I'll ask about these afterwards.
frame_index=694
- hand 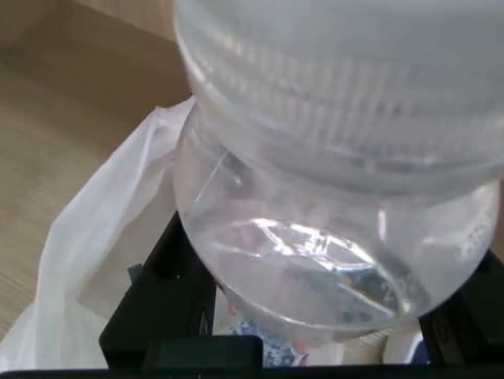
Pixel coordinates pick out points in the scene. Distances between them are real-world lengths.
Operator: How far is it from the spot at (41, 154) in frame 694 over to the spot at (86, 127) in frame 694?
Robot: approximately 53 millimetres
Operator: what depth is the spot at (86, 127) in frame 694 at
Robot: approximately 396 millimetres
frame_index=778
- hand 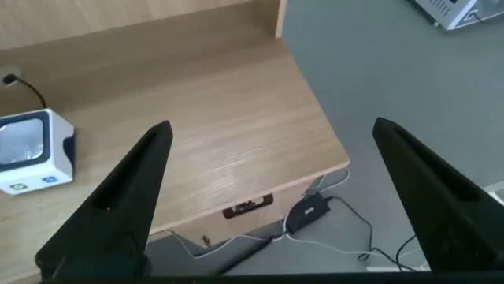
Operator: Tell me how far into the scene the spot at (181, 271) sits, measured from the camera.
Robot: approximately 1011 millimetres
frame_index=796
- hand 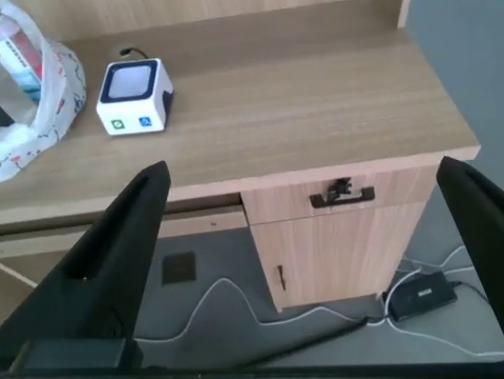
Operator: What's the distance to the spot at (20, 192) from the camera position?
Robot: approximately 488 millimetres
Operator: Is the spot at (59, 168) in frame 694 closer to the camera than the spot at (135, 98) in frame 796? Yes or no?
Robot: yes
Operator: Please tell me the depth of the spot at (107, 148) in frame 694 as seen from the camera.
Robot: approximately 384 millimetres
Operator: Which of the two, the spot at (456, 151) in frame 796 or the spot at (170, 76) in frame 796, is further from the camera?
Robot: the spot at (170, 76) in frame 796
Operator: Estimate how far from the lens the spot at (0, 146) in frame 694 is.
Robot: approximately 380 millimetres
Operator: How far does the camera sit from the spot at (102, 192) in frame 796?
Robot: approximately 475 millimetres
